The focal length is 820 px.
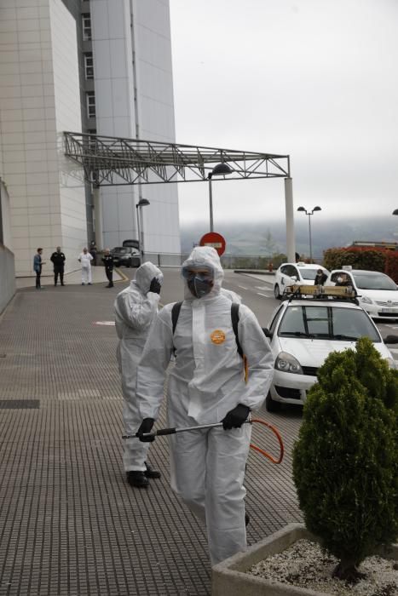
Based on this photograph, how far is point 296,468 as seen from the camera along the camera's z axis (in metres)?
3.91

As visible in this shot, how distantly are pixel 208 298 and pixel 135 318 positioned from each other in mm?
2166

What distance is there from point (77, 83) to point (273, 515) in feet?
152

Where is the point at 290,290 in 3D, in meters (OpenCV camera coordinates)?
(1.43, -0.11, 12.83)

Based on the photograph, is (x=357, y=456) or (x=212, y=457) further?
(x=212, y=457)

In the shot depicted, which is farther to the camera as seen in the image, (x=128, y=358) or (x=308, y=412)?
(x=128, y=358)

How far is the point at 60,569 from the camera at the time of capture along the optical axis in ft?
16.0

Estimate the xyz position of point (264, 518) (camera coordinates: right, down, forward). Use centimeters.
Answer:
(48, 160, 592)

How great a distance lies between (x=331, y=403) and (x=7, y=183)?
41628 mm

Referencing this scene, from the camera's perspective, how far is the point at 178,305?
15.9 ft

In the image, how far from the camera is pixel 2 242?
2594cm

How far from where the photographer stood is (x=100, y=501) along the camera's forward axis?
631 cm

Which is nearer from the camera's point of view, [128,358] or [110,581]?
[110,581]

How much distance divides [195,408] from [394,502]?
1.28 metres

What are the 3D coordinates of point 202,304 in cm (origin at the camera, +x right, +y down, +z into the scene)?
(2, 4, 473)

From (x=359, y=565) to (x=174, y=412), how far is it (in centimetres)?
132

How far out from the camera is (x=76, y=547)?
5.24 m

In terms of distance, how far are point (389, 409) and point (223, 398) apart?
1.10m

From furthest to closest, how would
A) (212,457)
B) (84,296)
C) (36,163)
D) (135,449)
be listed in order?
(36,163) → (84,296) → (135,449) → (212,457)

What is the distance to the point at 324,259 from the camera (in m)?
42.6

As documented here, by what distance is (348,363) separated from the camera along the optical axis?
3.86 m

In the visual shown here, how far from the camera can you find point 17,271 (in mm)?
43000

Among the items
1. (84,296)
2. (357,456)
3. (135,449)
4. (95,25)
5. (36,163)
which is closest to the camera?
(357,456)
